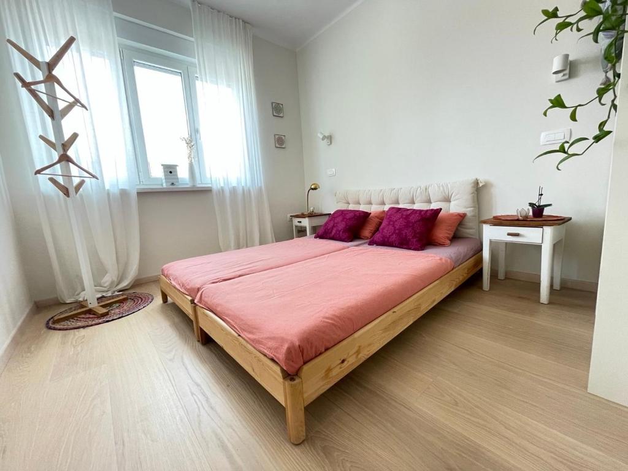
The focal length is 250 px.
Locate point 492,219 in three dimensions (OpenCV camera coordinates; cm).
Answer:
(135, -12, 190)

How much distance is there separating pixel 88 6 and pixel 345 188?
3039 millimetres

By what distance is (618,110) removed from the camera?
0.88 metres

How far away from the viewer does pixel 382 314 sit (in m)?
1.20

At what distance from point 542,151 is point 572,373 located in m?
1.61

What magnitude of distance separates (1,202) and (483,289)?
3.70 m

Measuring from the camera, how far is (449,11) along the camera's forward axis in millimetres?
2232

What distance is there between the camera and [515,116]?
79.7 inches

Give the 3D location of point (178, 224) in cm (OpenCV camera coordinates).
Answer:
(-156, -13, 289)

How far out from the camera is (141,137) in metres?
2.67

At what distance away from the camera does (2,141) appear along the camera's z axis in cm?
200

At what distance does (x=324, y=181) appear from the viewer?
3.67 metres

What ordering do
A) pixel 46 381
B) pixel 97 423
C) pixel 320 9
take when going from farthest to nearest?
pixel 320 9 > pixel 46 381 > pixel 97 423

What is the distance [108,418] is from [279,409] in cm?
70

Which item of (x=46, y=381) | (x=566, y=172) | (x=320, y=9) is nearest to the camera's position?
(x=46, y=381)

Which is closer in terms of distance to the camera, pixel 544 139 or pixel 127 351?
pixel 127 351

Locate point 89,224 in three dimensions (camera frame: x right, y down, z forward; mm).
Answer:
(-2073, -105, 2314)

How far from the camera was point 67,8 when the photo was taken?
6.99ft

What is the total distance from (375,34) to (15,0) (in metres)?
3.13

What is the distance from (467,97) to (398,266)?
178 centimetres

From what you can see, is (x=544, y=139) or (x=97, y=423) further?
(x=544, y=139)

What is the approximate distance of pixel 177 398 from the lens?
3.65 feet

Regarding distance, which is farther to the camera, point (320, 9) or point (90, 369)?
point (320, 9)
